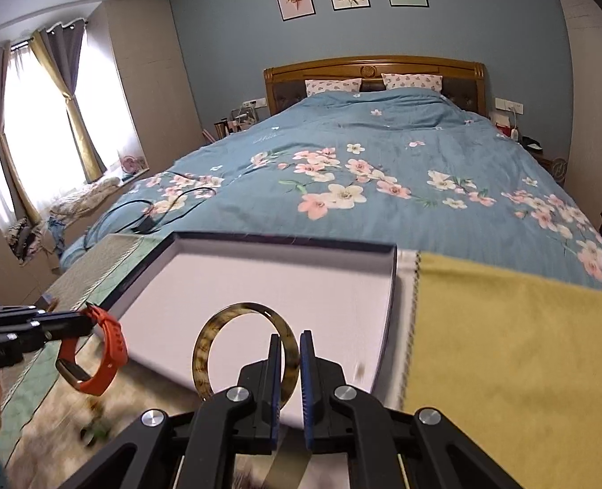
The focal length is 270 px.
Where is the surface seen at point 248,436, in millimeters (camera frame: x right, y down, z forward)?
(-15, 54, 62)

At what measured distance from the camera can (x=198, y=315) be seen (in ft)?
0.86

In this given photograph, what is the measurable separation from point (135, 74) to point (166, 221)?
2204 mm

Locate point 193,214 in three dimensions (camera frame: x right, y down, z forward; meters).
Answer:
(-0.256, -0.076, 0.618)

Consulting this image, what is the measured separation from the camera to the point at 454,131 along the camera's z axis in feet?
3.61

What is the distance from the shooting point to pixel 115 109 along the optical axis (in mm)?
1918

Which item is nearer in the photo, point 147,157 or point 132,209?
point 132,209

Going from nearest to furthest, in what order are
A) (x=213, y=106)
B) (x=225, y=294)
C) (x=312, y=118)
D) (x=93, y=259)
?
1. (x=225, y=294)
2. (x=93, y=259)
3. (x=312, y=118)
4. (x=213, y=106)

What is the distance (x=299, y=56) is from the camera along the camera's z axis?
1.96m

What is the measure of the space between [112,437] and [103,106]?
2861 mm

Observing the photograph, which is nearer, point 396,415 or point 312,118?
point 396,415

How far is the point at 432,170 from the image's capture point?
746 mm

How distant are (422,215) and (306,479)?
48.8cm

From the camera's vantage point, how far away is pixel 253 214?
559 millimetres

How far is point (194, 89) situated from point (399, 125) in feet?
7.59

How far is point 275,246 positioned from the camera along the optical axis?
0.31 metres

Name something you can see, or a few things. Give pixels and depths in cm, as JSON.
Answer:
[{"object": "bed", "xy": [376, 167], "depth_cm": 75.3}]

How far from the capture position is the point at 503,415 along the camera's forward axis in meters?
0.13
